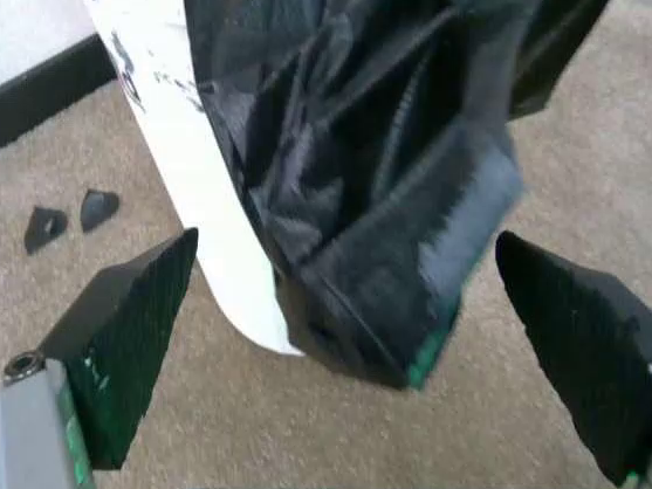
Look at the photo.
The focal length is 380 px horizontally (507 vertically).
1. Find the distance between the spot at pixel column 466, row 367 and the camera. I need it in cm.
35 cm
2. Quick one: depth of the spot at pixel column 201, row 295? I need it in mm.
381 mm
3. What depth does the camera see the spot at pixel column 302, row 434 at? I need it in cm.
32 cm
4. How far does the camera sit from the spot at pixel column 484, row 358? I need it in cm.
35 cm
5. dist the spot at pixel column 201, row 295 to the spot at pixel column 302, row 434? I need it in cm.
15 cm
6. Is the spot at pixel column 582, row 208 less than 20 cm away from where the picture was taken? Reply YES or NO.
NO
